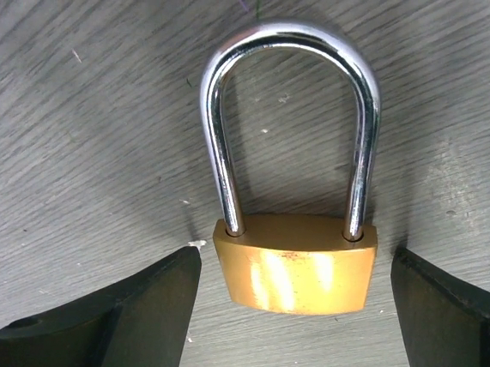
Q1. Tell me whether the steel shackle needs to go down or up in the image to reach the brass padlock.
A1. down

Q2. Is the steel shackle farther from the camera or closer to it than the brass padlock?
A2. closer

